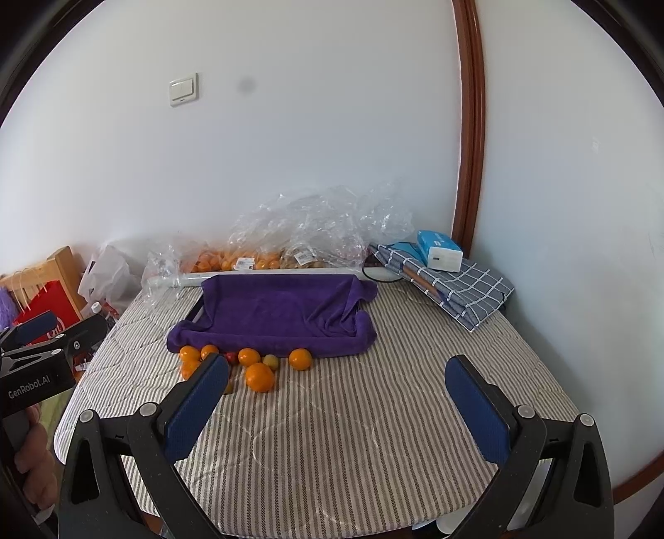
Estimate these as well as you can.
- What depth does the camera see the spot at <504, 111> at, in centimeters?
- Approximately 44.6 cm.
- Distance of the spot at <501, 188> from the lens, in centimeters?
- Approximately 54.5 cm.
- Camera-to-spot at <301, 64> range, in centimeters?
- Approximately 47.4 cm.
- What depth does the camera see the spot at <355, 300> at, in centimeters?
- Approximately 47.9 cm.
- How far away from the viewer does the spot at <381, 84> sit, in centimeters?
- Approximately 52.2 cm.
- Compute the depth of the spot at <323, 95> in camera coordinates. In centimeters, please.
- Approximately 52.8 cm.
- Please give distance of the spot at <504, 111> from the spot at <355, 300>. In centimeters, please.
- Approximately 62.4 cm.
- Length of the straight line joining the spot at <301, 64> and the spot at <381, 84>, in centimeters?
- Approximately 21.5 cm.
